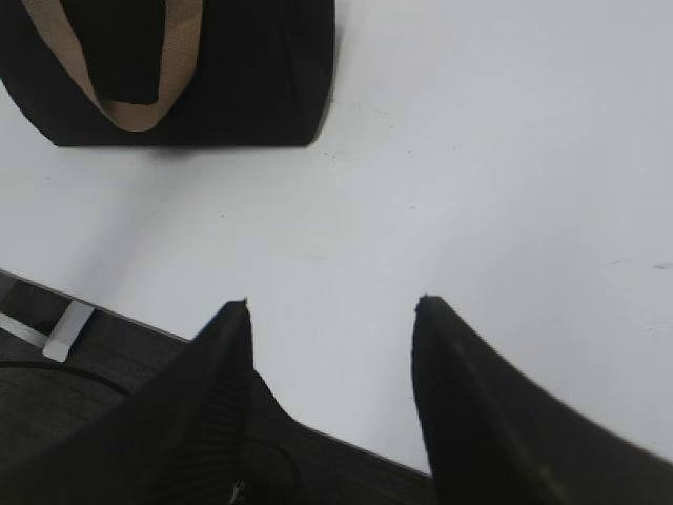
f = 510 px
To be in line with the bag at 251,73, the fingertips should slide 53 millimeters left.
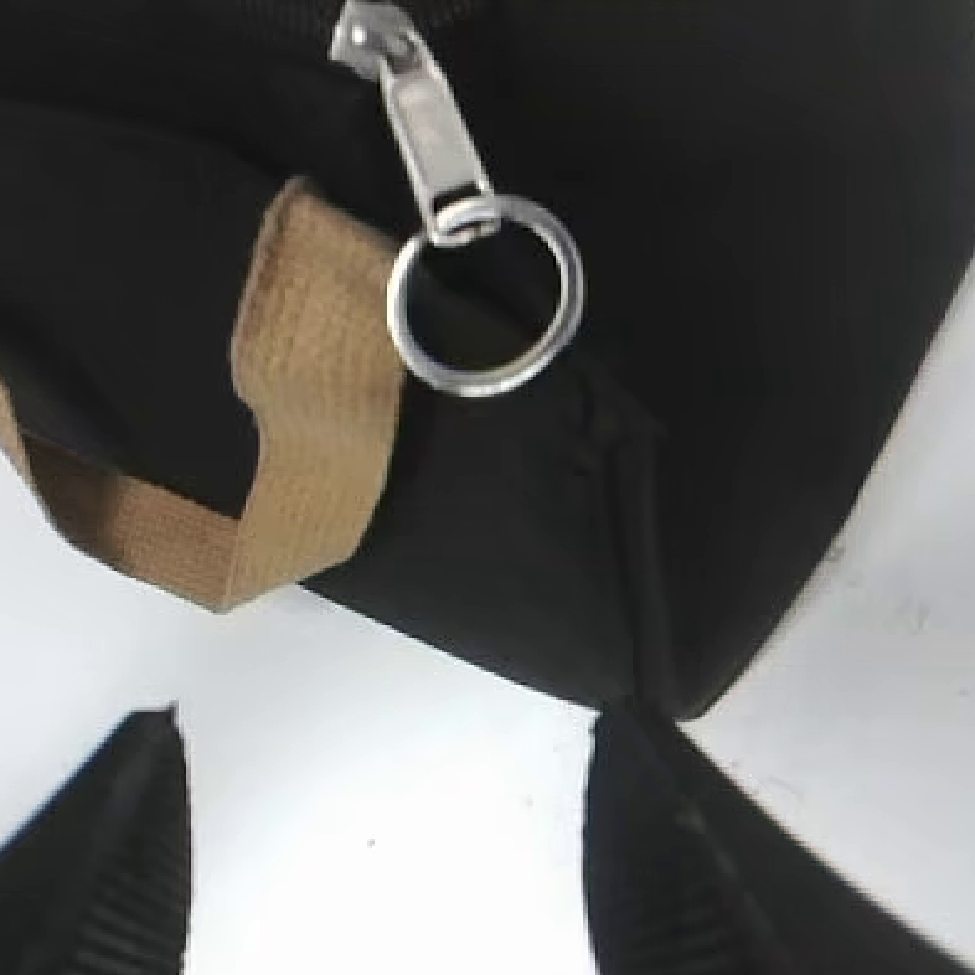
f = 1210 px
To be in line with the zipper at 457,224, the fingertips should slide 10 millimeters right.
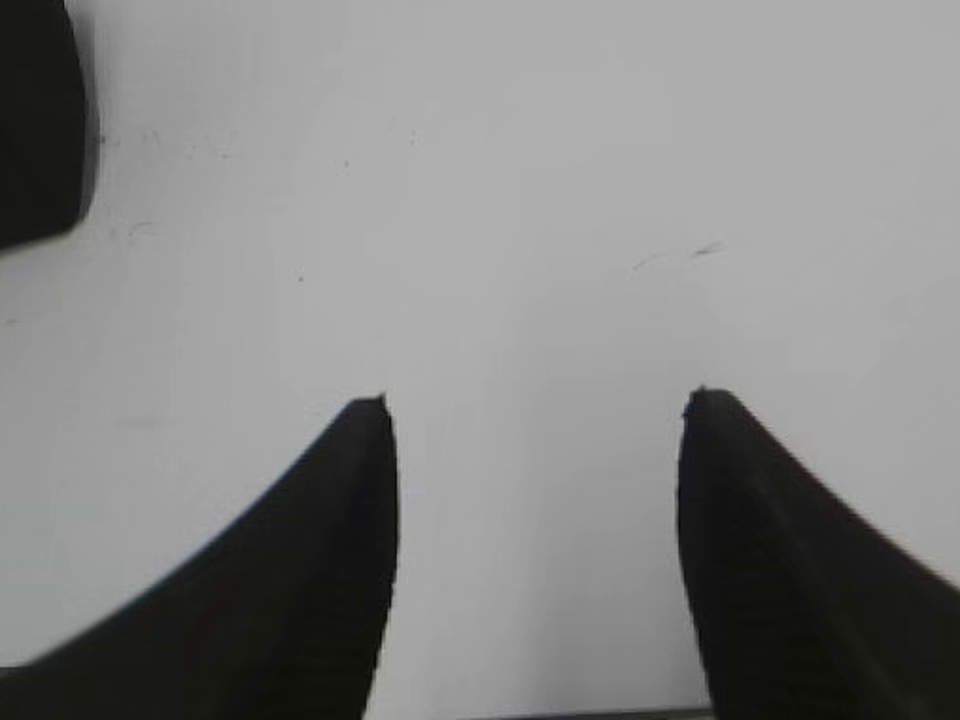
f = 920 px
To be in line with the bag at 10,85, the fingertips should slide 204 millimeters left.
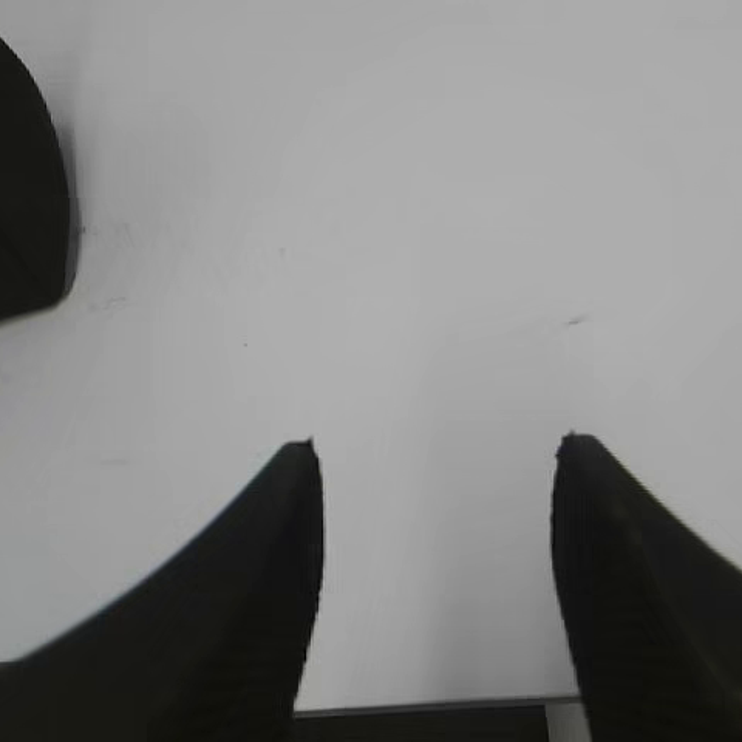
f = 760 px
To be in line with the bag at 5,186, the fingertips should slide 204 millimeters left.
